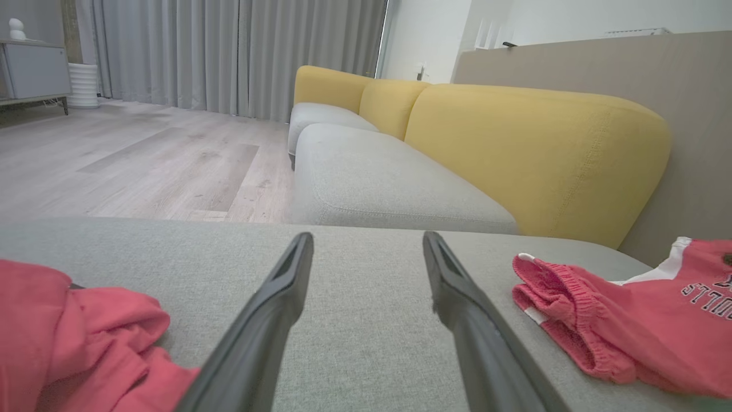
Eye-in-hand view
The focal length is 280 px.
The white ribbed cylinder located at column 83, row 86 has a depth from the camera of 2169 mm.
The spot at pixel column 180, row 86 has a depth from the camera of 2946 mm.
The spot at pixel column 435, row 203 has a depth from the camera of 671 mm.
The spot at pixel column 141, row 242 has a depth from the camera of 304 mm.
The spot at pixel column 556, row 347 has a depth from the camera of 266 mm.
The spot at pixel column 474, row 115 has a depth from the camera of 1041 mm.
